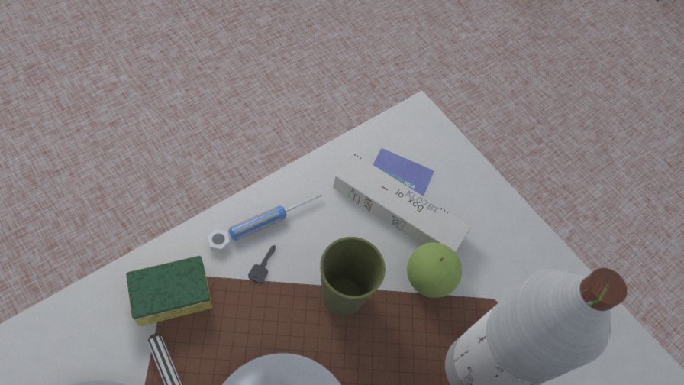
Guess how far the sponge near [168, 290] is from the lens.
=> 67.8 cm
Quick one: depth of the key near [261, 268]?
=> 74.0 cm
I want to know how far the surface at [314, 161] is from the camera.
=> 83.0 cm
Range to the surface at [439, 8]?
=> 192.6 cm
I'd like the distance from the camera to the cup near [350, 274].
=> 73.3 cm
